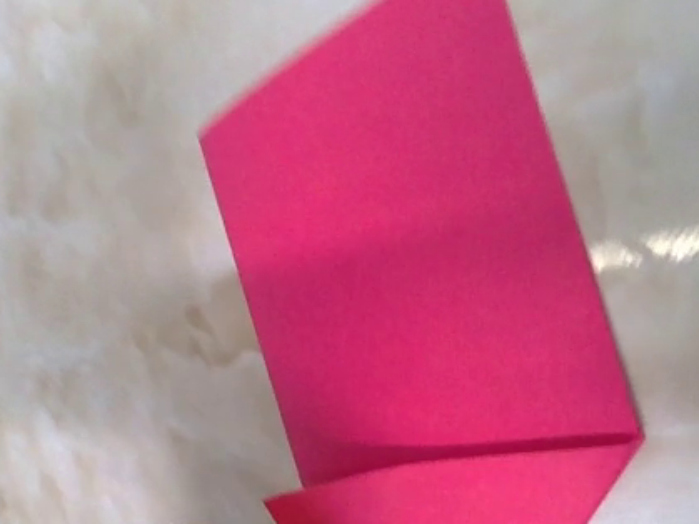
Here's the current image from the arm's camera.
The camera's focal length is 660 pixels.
sensor-to-surface at 371,479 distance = 6.4 inches
sensor-to-surface at 189,139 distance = 7.8 inches
sensor-to-surface at 641,227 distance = 4.6 inches
